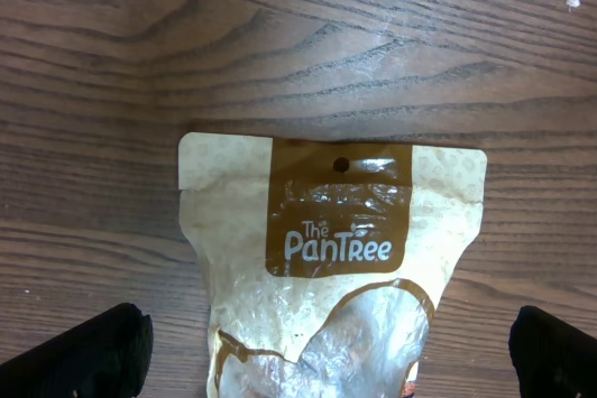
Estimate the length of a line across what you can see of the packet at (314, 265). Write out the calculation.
Real size ≈ 13.5 cm
Edge pixels: (203, 265), (455, 265)
Size in pixels = 455 - 203 = 252 px
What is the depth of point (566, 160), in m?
0.206
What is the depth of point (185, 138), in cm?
17.2
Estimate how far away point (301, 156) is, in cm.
17.4
